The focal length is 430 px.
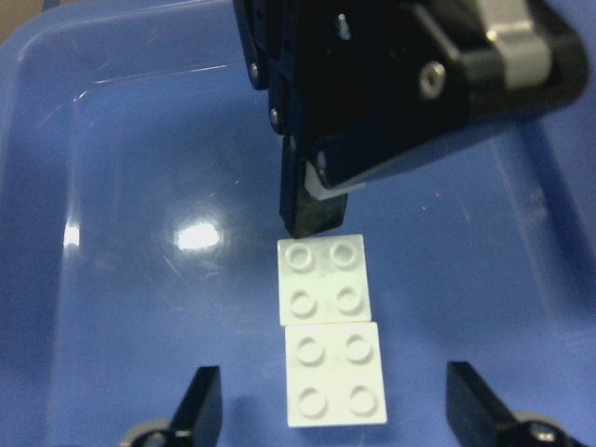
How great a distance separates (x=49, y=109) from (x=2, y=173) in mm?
45

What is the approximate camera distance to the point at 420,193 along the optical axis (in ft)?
0.615

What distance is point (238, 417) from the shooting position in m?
0.161

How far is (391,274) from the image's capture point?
176mm

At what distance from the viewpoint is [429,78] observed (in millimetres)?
65

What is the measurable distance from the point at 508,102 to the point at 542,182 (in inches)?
5.62

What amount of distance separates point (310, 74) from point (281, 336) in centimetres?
10.7

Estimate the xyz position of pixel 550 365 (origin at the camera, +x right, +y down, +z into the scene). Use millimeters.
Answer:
(92, 52, 159)

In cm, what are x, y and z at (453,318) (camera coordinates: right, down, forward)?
(5.9, 3.7, 16.8)

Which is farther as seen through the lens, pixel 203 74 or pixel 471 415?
pixel 203 74

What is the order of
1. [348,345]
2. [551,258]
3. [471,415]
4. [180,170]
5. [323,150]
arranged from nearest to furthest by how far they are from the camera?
[323,150], [471,415], [348,345], [551,258], [180,170]

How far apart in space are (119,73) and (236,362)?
0.155 meters

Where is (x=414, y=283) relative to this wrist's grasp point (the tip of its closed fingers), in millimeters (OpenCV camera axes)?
(34, -34, 14)

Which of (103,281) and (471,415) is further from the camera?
(103,281)

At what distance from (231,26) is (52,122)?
0.316 feet

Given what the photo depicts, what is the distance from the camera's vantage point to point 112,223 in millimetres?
193

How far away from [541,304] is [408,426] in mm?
69

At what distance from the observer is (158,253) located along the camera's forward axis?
18.6 centimetres

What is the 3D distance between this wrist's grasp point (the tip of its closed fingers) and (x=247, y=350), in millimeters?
35

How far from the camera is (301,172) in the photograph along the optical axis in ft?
0.417

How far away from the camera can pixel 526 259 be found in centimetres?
17.4

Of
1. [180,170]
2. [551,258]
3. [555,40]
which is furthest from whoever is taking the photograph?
[180,170]

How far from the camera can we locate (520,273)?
17.2 cm

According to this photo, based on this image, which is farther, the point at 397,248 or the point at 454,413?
the point at 397,248

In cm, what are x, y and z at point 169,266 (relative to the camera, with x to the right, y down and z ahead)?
(-5.5, 1.8, 18.4)

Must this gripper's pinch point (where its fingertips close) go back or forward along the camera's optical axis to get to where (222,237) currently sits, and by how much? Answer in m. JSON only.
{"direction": "forward", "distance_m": 0.027}

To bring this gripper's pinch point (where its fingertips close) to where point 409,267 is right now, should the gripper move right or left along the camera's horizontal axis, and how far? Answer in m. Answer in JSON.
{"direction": "right", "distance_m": 0.033}
